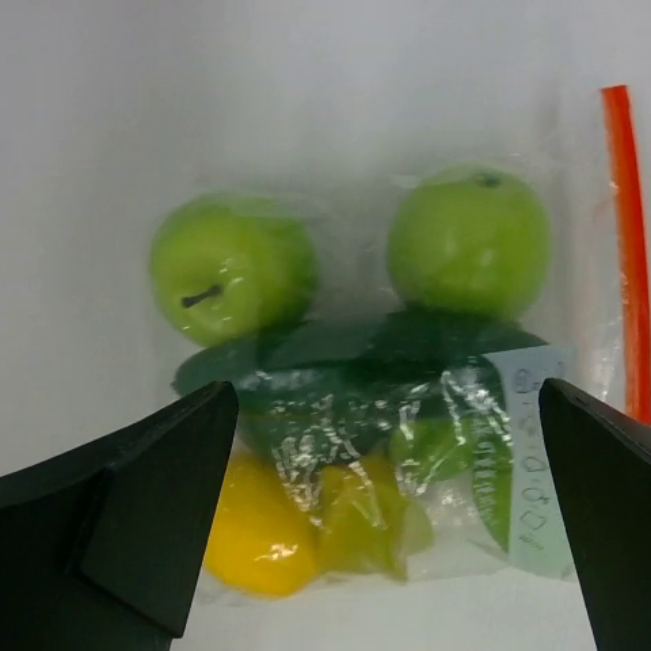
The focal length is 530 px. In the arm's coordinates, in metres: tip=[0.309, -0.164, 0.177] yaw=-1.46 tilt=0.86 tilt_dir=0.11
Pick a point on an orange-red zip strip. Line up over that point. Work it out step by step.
Orange-red zip strip: pixel (615, 98)
Where the gripper would land: (387, 370)
Gap right in the image ≈ 0.128 m
Gap up in the image ≈ 0.145 m
Image right, in the arm's axes = (cos(yaw), sin(yaw)) = (cos(-1.46), sin(-1.46)) = (0.111, -0.994)
Image up, in the arm's axes = (-sin(yaw), cos(yaw)) = (0.994, 0.111)
Move = gap right × image right + gap up × image up = 0.128 × (0.111, -0.994) + 0.145 × (0.994, 0.111) = (0.158, -0.111) m
Goal = tip + move = (0.309, -0.164) + (0.158, -0.111) = (0.467, -0.275) m
Distance to move = √(0.158² + (-0.111)²) = 0.193 m
Lined up before the move (within 0.02 m)? 0.193 ≥ 0.02, so no
